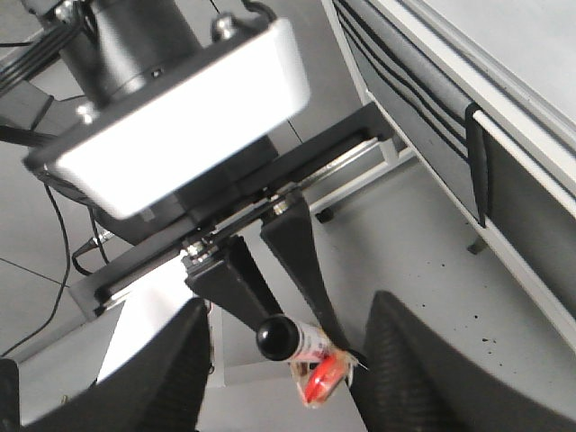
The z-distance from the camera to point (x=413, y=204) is 125cm.
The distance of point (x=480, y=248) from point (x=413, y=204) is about 22cm.
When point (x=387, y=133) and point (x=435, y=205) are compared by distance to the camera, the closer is point (x=387, y=133).
